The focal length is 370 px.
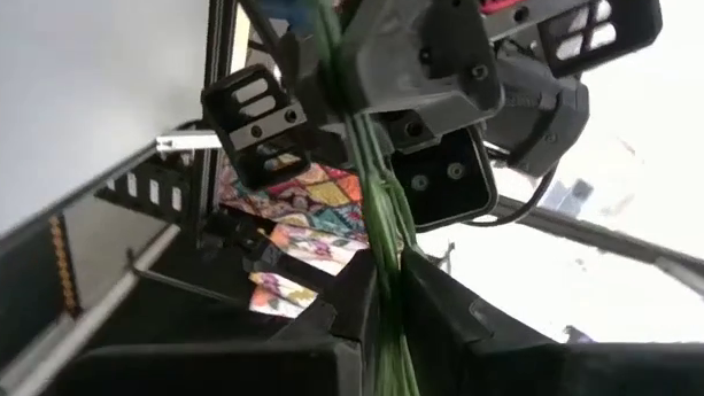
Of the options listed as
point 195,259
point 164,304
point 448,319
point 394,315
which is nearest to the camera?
point 448,319

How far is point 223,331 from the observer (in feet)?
7.050

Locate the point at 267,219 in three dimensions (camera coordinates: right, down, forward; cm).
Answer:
(-63.5, 16.4, 278.3)

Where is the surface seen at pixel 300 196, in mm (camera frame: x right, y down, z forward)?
(-425, -8, 3068)

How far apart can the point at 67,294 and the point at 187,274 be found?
712mm

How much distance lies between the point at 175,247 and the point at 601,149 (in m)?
3.180

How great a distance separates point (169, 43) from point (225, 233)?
1.252 feet

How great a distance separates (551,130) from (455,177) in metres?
0.069

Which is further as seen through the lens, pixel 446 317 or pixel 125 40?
pixel 125 40

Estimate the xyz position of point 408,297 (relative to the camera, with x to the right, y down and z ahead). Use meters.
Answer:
(0.014, 0.024, 0.089)

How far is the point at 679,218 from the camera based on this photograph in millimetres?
2665

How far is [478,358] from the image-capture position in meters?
0.052

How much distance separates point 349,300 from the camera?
0.242 ft

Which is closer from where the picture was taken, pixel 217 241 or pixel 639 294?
pixel 217 241

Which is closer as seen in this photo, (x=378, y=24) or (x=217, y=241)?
(x=378, y=24)

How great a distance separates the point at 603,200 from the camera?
286.8 cm

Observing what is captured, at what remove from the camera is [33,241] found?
145.8cm

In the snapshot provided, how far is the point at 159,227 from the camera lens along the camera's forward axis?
97.98 inches

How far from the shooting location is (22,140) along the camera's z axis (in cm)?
30.5

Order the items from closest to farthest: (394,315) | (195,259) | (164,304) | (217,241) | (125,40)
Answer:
1. (394,315)
2. (125,40)
3. (217,241)
4. (164,304)
5. (195,259)

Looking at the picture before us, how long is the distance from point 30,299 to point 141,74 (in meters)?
1.671

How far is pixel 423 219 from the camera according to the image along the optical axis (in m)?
0.188

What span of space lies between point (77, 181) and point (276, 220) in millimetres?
2424
